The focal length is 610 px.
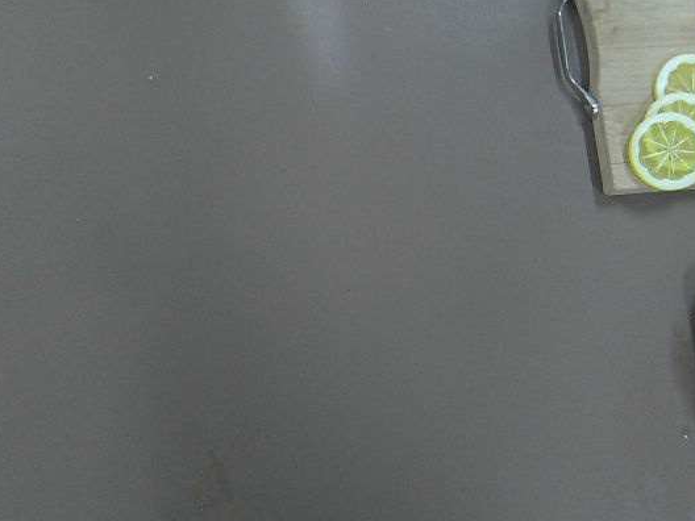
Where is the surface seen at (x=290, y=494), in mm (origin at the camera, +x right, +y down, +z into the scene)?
(-39, 158, 413)

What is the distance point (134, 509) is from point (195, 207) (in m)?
0.21

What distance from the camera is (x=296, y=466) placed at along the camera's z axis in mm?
416

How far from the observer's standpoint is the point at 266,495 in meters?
0.41

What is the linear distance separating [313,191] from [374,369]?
0.442ft

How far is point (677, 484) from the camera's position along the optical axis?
1.398 ft

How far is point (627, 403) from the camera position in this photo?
434mm

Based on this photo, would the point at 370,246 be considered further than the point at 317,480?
Yes

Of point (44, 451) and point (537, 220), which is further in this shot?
point (537, 220)

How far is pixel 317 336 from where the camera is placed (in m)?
0.43

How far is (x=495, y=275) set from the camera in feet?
1.46

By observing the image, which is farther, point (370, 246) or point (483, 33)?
point (483, 33)

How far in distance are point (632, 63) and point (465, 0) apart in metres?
0.14

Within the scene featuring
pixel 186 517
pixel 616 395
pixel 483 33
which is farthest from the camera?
pixel 483 33

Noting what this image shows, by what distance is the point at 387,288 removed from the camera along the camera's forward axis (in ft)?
1.44

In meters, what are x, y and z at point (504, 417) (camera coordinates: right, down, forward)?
(0.111, 0.111, 0.428)

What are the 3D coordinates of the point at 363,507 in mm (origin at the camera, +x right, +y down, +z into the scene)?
(11, 168, 414)

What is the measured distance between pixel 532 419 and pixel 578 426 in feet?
0.11

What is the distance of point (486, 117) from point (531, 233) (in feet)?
0.31

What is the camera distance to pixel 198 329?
0.43 metres

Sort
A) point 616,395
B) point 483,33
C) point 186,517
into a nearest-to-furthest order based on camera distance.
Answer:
point 186,517 < point 616,395 < point 483,33

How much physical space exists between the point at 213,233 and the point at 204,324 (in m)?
0.06

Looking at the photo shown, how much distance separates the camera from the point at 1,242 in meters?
0.43
